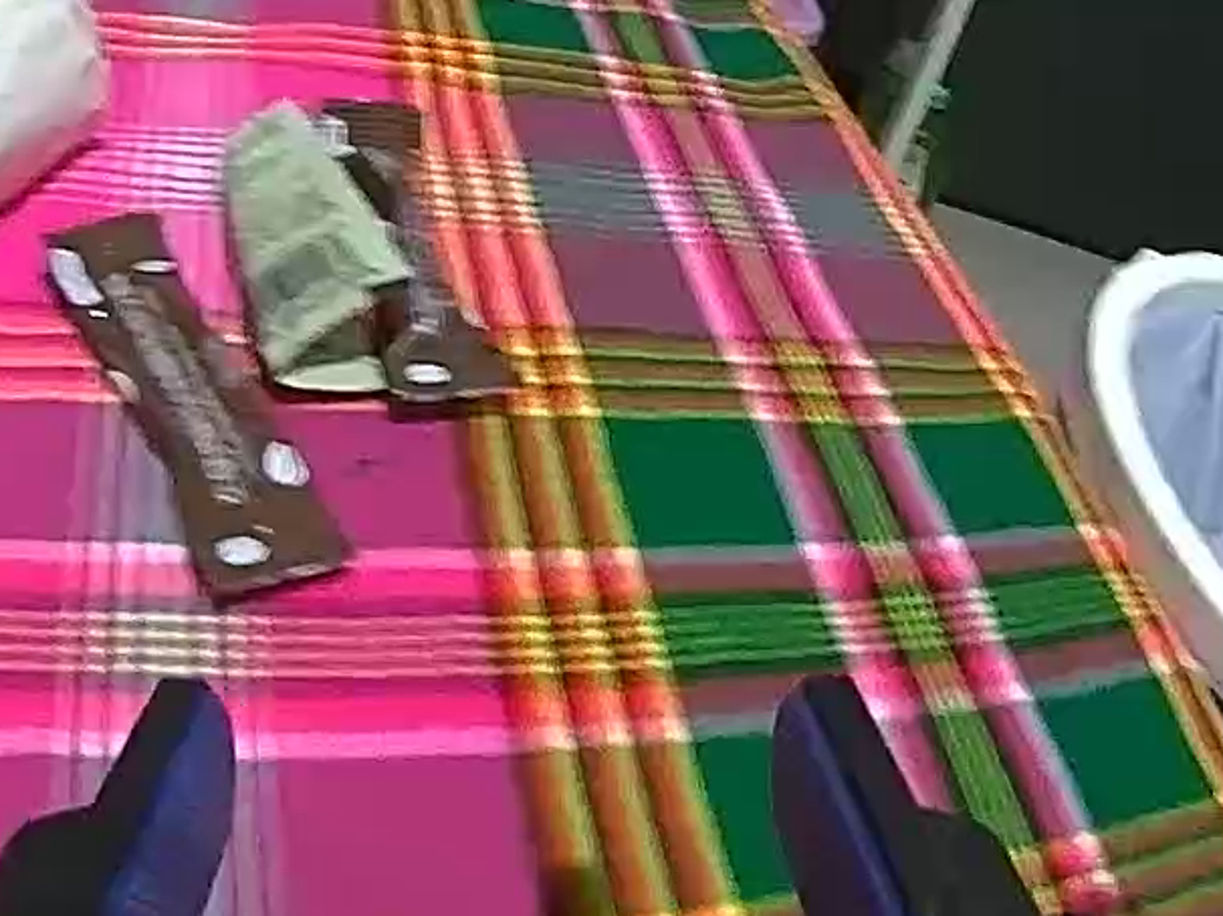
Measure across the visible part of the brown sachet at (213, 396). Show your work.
Actual size ≈ 2.4 cm
Opposite edges: (140, 433), (258, 374)
Apparent size = √((258 - 140)² + (433 - 374)²) = 132 px
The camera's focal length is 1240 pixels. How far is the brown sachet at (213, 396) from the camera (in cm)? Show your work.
Distance from the camera = focal length × actual size / apparent size = 1240 × 2.4 / 132 = 22.5 cm
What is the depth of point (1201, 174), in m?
1.405
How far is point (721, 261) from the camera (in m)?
0.312
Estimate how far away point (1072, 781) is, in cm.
21.0
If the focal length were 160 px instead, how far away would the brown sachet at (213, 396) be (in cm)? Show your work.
Distance from the camera = focal length × actual size / apparent size = 160 × 2.4 / 132 = 2.9 cm
